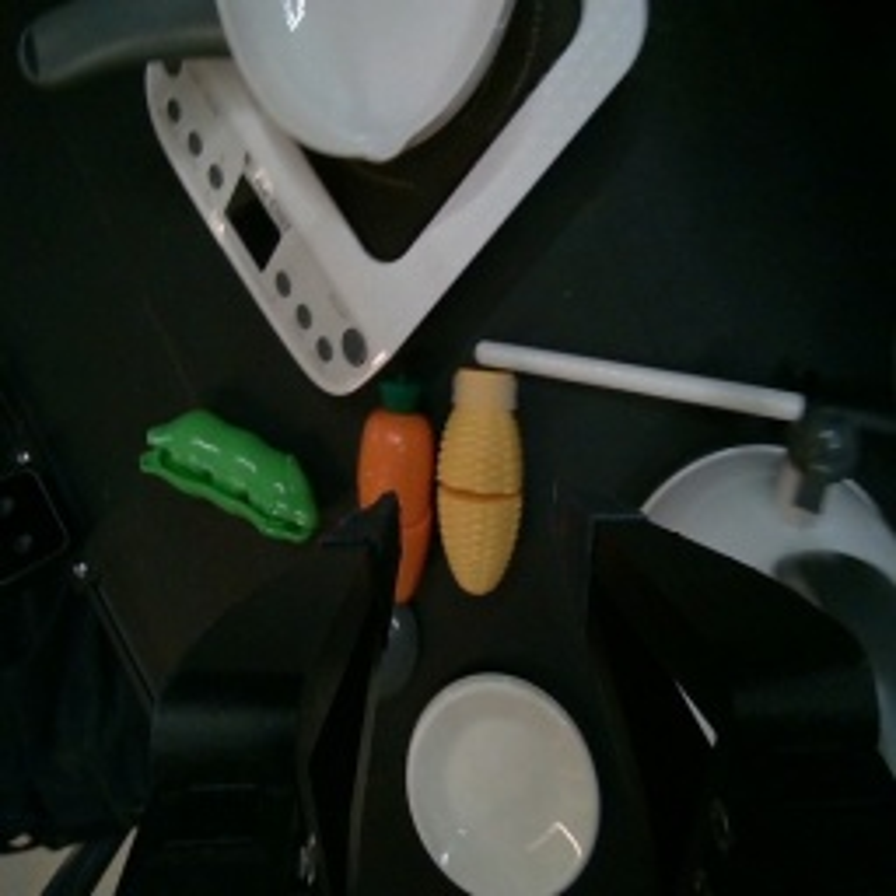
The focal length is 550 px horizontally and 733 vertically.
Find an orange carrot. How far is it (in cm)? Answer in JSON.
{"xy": [397, 456], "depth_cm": 25.9}
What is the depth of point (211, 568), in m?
0.34
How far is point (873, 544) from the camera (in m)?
0.23
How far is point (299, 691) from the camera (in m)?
0.07
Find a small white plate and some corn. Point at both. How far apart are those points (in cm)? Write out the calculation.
Small white plate: at (498, 775), depth ≈ 30.3 cm
Corn: at (481, 484), depth ≈ 25.2 cm
Offset in the image plane ≈ 12.4 cm
Depth offset = 30.3 - 25.2 = 5.1 cm
Distance = sqrt(offset in the image plane^2 + depth offset^2) = sqrt(12.4^2 + 5.1^2) = 13.4 cm
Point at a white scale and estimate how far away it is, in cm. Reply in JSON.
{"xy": [369, 229], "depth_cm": 26.7}
